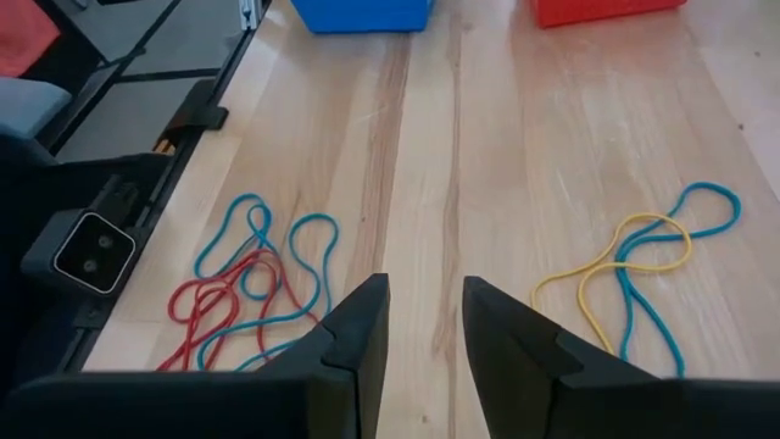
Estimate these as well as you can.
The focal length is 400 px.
What is the up/down distance the TCP must travel in the tool frame to align with the blue basket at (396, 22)? Roughly is fine.
Answer: Shift 10 cm up to line up.
What is the forward (approach-axis) distance from the jaw tips to the blue basket? Roughly is fine.
Answer: 33 cm from the fingertips.
